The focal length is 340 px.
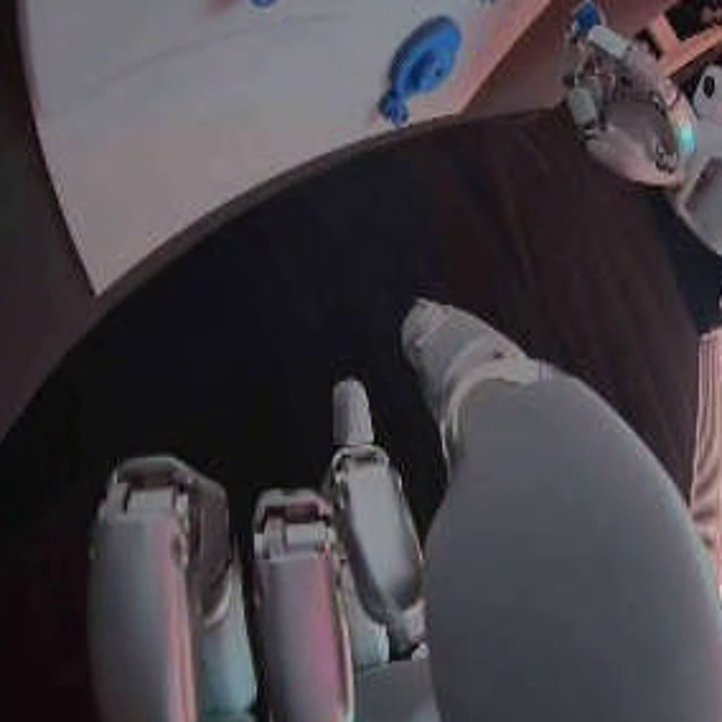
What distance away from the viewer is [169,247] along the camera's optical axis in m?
0.21

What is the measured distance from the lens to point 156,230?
7.42 inches

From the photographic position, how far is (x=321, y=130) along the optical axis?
0.803 feet

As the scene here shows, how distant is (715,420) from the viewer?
128.7 centimetres

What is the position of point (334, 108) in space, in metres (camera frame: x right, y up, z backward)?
(-0.025, 0.145, -0.231)

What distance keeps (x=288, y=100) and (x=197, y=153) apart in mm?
59

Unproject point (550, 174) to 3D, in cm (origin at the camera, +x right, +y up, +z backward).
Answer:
(70.9, 64.0, -119.0)

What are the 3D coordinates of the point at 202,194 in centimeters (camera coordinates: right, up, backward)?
(-9.9, 8.4, -20.1)

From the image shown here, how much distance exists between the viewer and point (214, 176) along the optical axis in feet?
0.65

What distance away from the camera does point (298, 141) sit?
9.27 inches

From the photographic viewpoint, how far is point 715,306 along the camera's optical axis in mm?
1732

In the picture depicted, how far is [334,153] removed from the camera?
285mm

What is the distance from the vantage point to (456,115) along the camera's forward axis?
0.39 m
